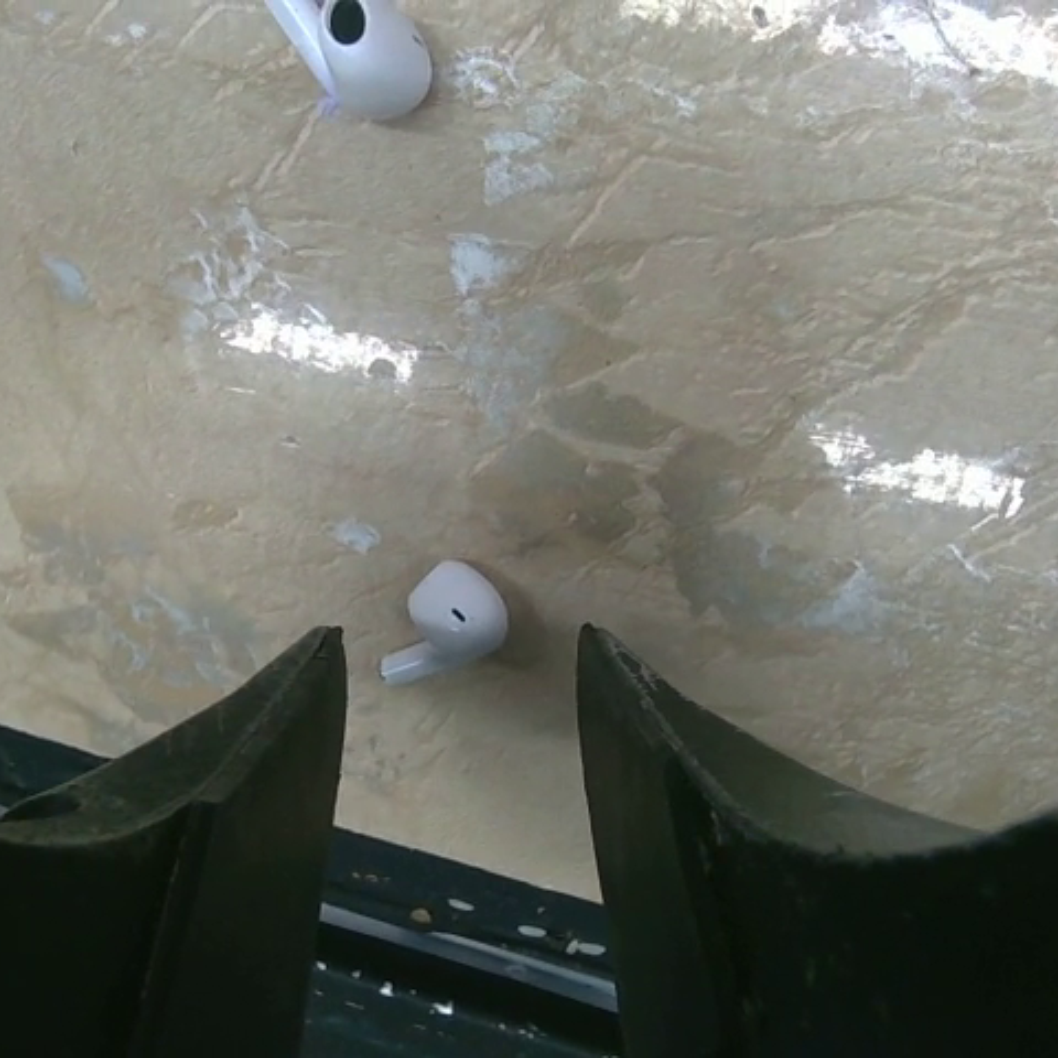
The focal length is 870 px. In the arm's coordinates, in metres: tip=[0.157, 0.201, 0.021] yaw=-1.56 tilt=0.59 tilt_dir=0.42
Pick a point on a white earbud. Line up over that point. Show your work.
White earbud: pixel (369, 56)
Going straight down, the gripper lands at: (469, 628)
Error right in the picture ~ -0.010 m
Error up in the picture ~ 0.089 m
Picture right, in the arm's axes = (cos(yaw), sin(yaw)) = (cos(-1.56), sin(-1.56)) = (0.011, -1.000)
Picture up, in the arm's axes = (-sin(yaw), cos(yaw)) = (1.000, 0.011)
Move = error right * picture right + error up * picture up = -0.010 * (0.011, -1.000) + 0.089 * (1.000, 0.011) = (0.089, 0.011) m
Target = tip + move = (0.157, 0.201) + (0.089, 0.011) = (0.246, 0.212) m
Distance to move = sqrt(0.089**2 + 0.011**2) = 0.090 m
Lined up before the move (within 0.02 m)? 0.090 >= 0.02, so no
